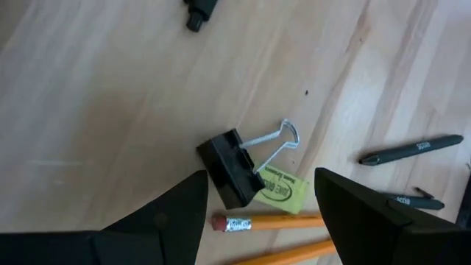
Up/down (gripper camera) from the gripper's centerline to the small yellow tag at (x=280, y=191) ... Down
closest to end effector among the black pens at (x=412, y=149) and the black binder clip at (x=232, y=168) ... The black binder clip
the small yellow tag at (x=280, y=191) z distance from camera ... 13 cm
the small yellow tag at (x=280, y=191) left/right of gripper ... Right
